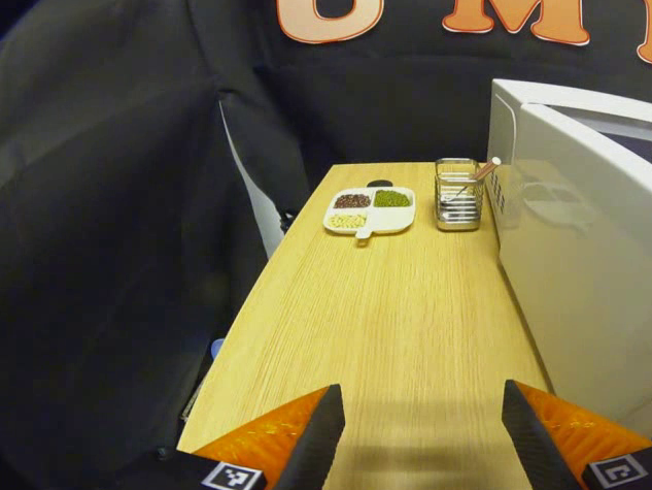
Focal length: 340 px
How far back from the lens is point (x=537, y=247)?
27.3cm

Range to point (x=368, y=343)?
34.4cm

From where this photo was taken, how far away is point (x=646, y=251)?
11.1cm

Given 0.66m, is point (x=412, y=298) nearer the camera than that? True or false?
true

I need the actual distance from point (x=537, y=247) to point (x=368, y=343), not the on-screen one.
21.3cm

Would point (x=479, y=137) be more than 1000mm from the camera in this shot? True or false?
false

